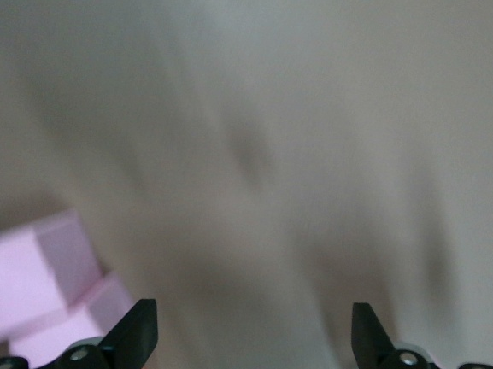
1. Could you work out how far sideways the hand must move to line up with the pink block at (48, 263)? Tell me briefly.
For the pink block at (48, 263): 14.6 centimeters to the left.
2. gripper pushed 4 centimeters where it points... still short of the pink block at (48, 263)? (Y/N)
Y
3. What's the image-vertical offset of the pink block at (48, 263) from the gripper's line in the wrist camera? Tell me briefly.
About 0.9 centimeters up.
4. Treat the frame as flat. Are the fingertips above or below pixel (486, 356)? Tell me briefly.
In the frame, the fingertips are above pixel (486, 356).
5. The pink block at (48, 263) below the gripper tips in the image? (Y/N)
N.
